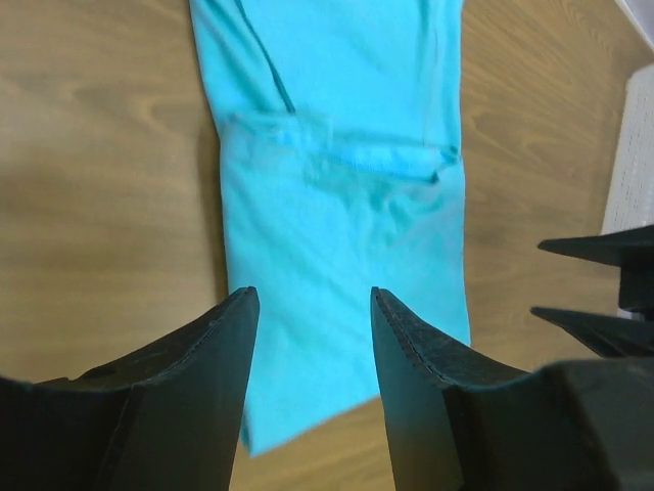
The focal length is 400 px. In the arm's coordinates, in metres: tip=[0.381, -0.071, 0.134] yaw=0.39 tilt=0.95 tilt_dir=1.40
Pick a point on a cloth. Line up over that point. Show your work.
Cloth: at (332, 94)
Where the gripper would land: (201, 256)
Offset right in the picture ≈ 0.089 m
Offset up in the picture ≈ 0.106 m
Picture right, in the arm's axes = (cos(yaw), sin(yaw)) = (cos(0.39), sin(0.39)) = (0.925, 0.380)
Picture up, in the arm's axes = (-sin(yaw), cos(yaw)) = (-0.380, 0.925)
Move = offset right × picture right + offset up × picture up = 0.089 × (0.925, 0.380) + 0.106 × (-0.380, 0.925) = (0.042, 0.132) m
Goal = tip + move = (0.381, -0.071) + (0.042, 0.132) = (0.423, 0.061) m
Distance to move = √(0.042² + 0.132²) = 0.139 m
Lined up already (within 0.02 m)? 0.139 ≥ 0.02, so no
